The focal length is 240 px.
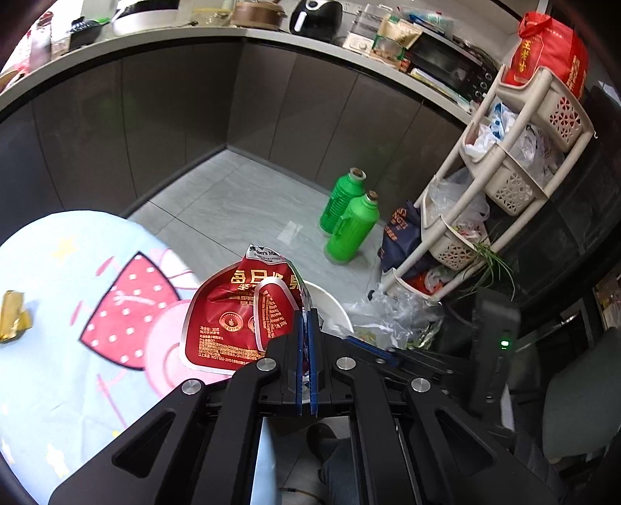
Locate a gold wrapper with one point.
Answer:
(14, 317)

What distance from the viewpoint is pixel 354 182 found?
90.5cm

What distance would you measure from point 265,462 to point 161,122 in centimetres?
112.5

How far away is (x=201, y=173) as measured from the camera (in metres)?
1.166

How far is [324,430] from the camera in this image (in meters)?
0.603

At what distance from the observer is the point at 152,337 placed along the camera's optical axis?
7.30 inches

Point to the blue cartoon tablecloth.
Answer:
(58,311)

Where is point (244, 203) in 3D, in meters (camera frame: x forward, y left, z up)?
(1.119, 0.293, 0.282)

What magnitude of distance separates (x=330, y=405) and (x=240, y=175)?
1.335m

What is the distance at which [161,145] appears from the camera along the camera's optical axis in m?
0.836

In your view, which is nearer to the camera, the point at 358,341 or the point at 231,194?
the point at 358,341

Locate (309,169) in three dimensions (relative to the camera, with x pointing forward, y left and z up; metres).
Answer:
(1.242, -0.029, 0.506)

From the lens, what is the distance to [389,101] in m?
0.814

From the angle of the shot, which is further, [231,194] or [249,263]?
[231,194]

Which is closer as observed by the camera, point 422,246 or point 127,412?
point 127,412

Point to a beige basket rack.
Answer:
(505, 175)

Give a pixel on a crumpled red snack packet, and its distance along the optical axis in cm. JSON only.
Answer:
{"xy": [229, 323], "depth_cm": 13.0}

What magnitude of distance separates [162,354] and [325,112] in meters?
1.143

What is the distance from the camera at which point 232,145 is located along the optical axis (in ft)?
4.311

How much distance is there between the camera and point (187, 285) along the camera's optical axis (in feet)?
0.750

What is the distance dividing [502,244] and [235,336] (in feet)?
2.520
